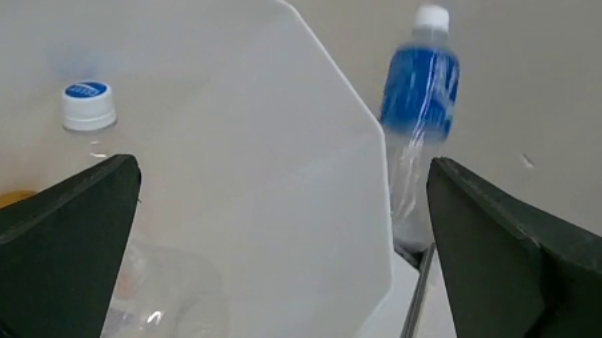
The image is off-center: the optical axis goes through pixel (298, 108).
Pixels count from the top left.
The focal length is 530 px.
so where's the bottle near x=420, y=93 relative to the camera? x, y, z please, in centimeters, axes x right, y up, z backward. [10.6, 1.3, -45.8]
